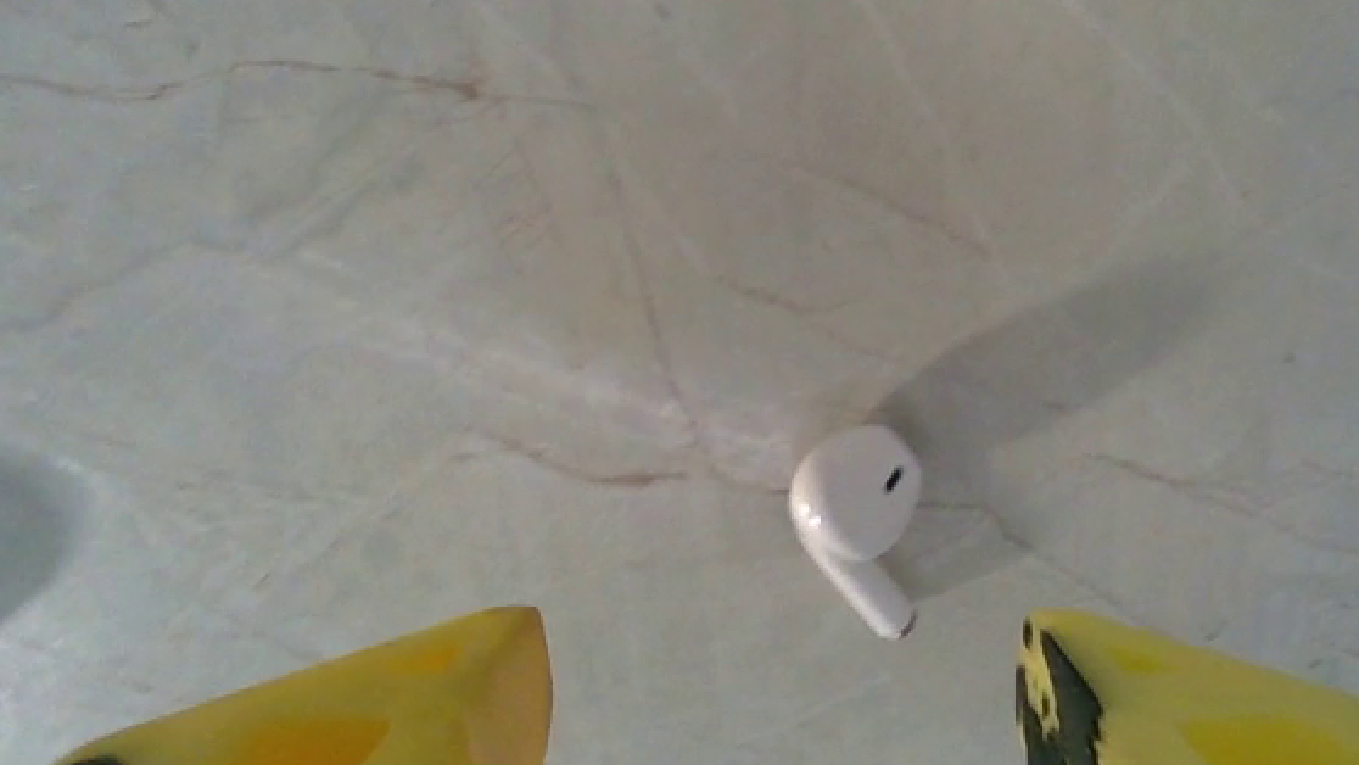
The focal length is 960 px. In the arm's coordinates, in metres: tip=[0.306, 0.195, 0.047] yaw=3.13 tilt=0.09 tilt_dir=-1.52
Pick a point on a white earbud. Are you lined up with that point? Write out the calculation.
White earbud: pixel (858, 483)
Spot straight below the gripper: (782, 475)
Gap right in the image ~ 0.009 m
Gap up in the image ~ -0.001 m
Image right, in the arm's axes = (cos(yaw), sin(yaw)) = (cos(3.13), sin(3.13)) = (-1.000, 0.012)
Image up, in the arm's axes = (-sin(yaw), cos(yaw)) = (-0.012, -1.000)
Move = gap right * image right + gap up * image up = 0.009 * (-1.000, 0.012) + (-0.001) * (-0.012, -1.000) = (-0.009, 0.001) m
Goal = tip + move = (0.306, 0.195) + (-0.009, 0.001) = (0.297, 0.196) m
Distance to move = sqrt((-0.009)**2 + 0.001**2) = 0.009 m
Lined up (within 0.02 m)? 0.009 < 0.02, so yes
